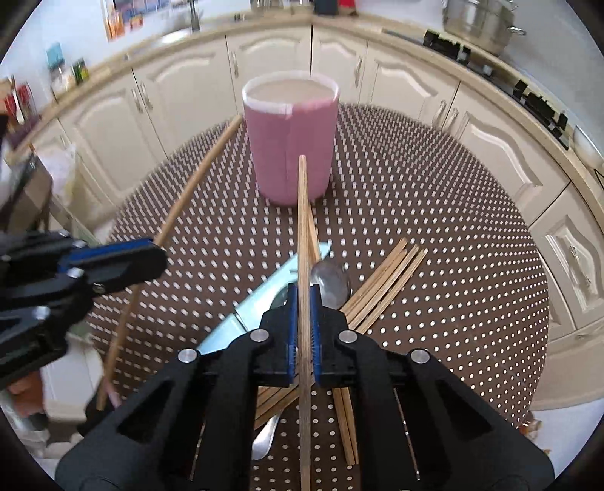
How far away from the viewer does point column 437, row 187 sit? No need to be exact.
=> Point column 437, row 187 sits 26 cm from the camera.
Is the pink holder less than 30 cm away from where the picture was taken? Write 1 for yes and 0 for no.
=> 1
Tell me how far into the scene point column 418, row 116 sits, measured from the camera. No need to be exact.
=> Point column 418, row 116 sits 64 cm from the camera.
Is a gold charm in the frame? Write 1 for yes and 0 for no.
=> 0
Which of point column 484, row 272 and the polka-dot tabletop seen at column 434, row 211 is the camera farther from?
=> Between point column 484, row 272 and the polka-dot tabletop seen at column 434, row 211, the greater distance from the camera belongs to the polka-dot tabletop seen at column 434, row 211.
